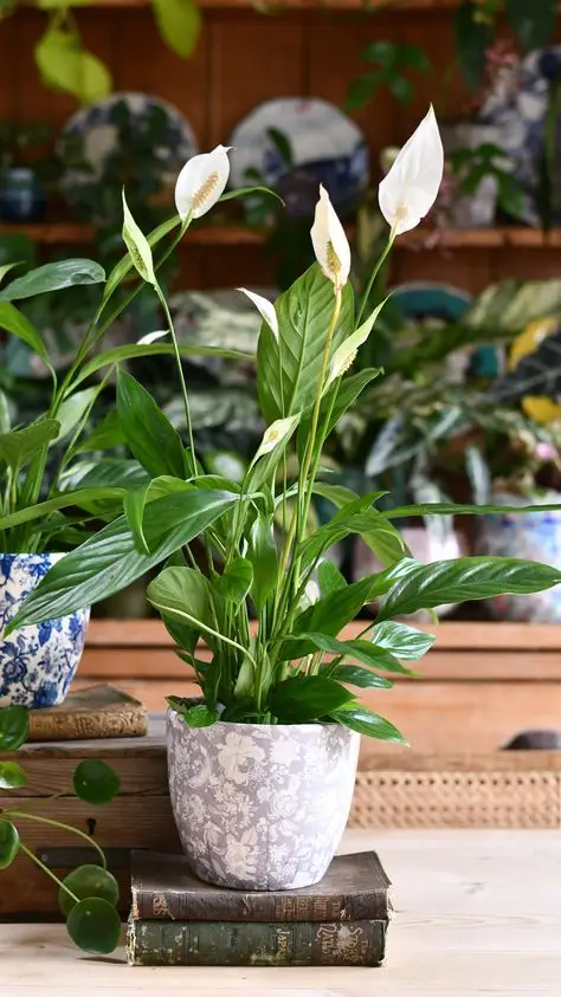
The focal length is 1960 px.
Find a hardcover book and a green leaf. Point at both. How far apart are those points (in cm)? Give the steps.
Hardcover book: at (257, 944), depth ≈ 139.9 cm
Green leaf: at (121, 555), depth ≈ 134.0 cm
Difference in the image plane ≈ 29.4 cm
Depth difference = 139.9 - 134.0 = 5.9 cm
Straight-line distance = √(difference in the image plane² + depth difference²) = √(29.4² + 5.9²) = 30.0 cm
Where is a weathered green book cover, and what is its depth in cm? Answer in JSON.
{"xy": [219, 904], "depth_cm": 140.2}
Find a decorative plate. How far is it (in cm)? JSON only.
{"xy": [301, 153], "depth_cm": 368.8}
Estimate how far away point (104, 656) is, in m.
3.196
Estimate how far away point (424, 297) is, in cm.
370.6
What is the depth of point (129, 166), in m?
3.587
